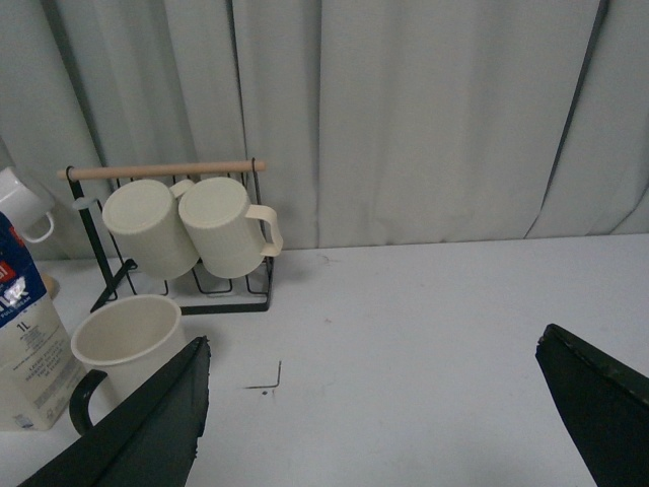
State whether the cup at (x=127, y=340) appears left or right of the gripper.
Should be left.
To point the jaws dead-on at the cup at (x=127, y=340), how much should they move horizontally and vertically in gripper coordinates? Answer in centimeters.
Move 21.1 centimeters left and 21.7 centimeters down.
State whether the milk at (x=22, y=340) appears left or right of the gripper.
Should be left.
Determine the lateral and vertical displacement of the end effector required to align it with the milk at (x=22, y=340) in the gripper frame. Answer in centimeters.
Go 26.6 centimeters left and 16.8 centimeters down.
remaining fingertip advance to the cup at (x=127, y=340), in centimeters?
It's 23.2 centimeters.
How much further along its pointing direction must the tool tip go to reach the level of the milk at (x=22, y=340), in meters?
Approx. 0.178 meters.
